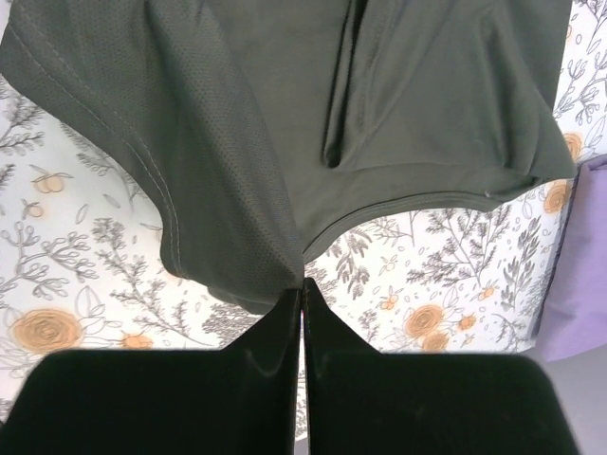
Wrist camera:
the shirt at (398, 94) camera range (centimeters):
22.2
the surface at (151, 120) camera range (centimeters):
16.0
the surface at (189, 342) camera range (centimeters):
28.5
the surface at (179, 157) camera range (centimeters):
15.8
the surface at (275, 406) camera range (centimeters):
5.3
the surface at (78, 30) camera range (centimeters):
14.0
